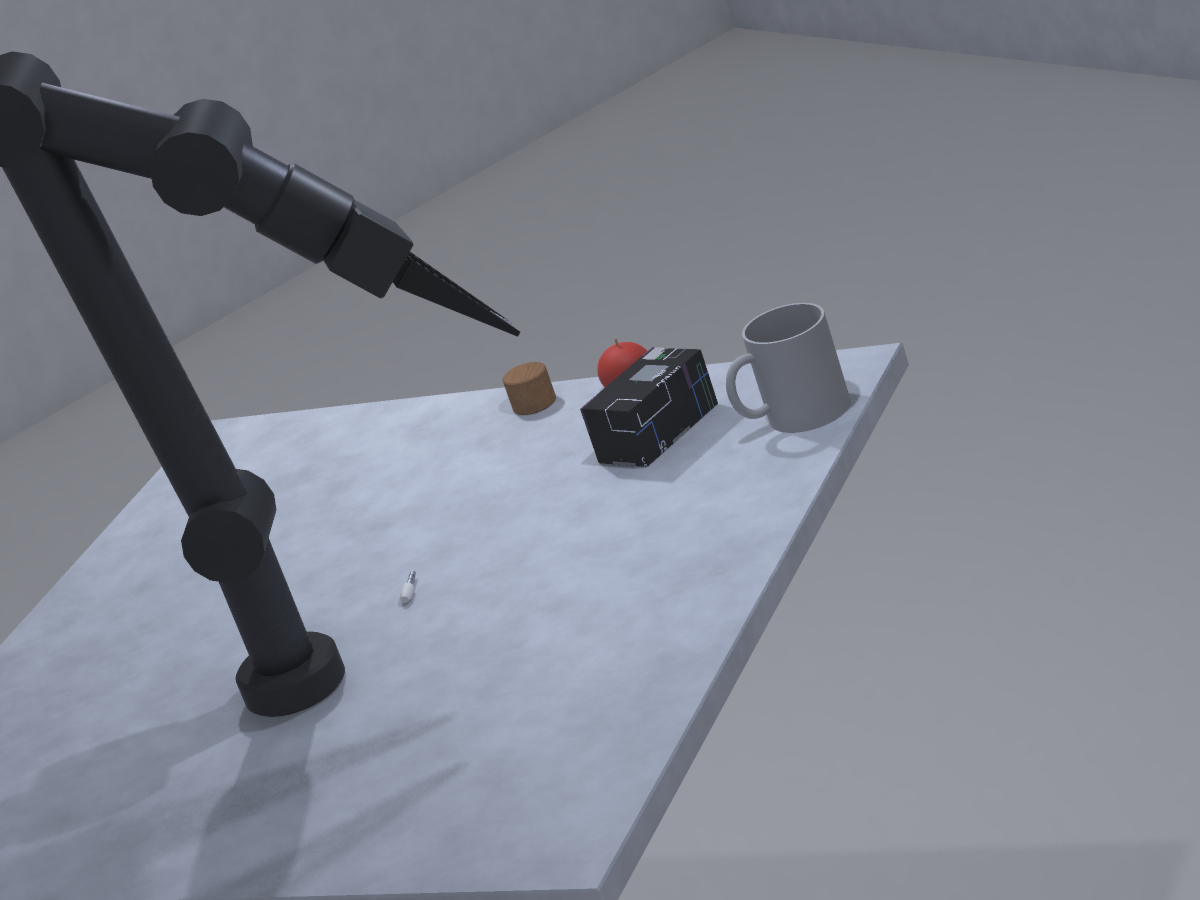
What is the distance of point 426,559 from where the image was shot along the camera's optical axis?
3.03 meters

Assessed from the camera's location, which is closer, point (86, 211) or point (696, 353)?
point (86, 211)

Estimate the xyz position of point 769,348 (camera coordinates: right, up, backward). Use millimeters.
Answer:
(170, 102, -2988)

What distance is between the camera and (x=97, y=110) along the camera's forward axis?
258.6cm

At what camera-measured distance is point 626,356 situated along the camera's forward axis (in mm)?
3198

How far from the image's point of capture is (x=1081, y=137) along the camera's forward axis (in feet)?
19.05

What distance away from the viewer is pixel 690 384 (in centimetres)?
310.7

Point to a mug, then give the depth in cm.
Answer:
(792, 369), 299.4 cm

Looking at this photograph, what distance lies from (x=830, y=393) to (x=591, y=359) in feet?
8.46

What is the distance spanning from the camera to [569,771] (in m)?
2.58

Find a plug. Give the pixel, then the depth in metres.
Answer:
(408, 588), 2.960 metres

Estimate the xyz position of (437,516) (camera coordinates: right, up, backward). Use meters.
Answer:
(-0.169, -0.069, -3.110)

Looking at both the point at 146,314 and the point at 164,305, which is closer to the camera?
the point at 146,314

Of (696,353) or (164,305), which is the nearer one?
(696,353)

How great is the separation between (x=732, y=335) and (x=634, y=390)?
2.42m

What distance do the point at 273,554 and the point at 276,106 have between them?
3.66 meters

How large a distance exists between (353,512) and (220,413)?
2763mm

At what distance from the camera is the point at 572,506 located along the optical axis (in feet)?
9.96

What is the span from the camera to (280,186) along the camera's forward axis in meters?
2.60
